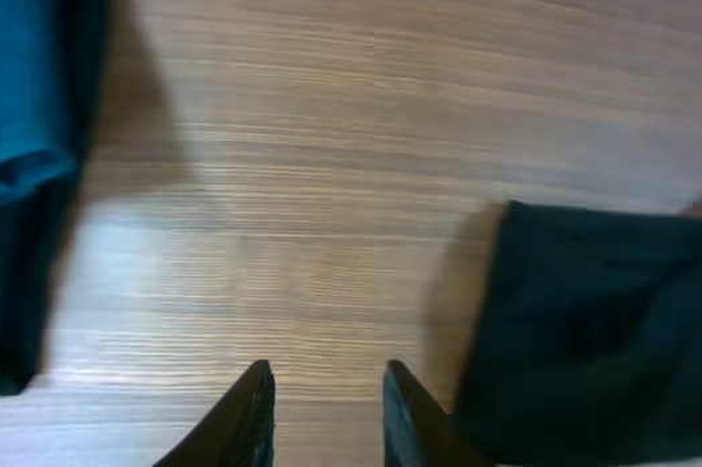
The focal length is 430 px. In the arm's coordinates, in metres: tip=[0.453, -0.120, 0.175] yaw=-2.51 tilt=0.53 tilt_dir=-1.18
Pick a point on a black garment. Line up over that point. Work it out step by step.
Black garment: pixel (611, 382)
Going straight down, the gripper lands at: (290, 296)
Gap right in the image ≈ 0.224 m
Gap up in the image ≈ -0.061 m
Image right, in the arm's axes = (cos(yaw), sin(yaw)) = (cos(-2.51), sin(-2.51)) = (-0.807, -0.590)
Image up, in the arm's axes = (-sin(yaw), cos(yaw)) = (0.590, -0.807)
Move = gap right × image right + gap up × image up = 0.224 × (-0.807, -0.590) + (-0.061) × (0.590, -0.807) = (-0.217, -0.083) m
Goal = tip + move = (0.453, -0.120) + (-0.217, -0.083) = (0.236, -0.203) m
Distance to move = √((-0.217)² + (-0.083)²) = 0.232 m
Lined up to begin with (within 0.02 m)? 0.232 ≥ 0.02, so no
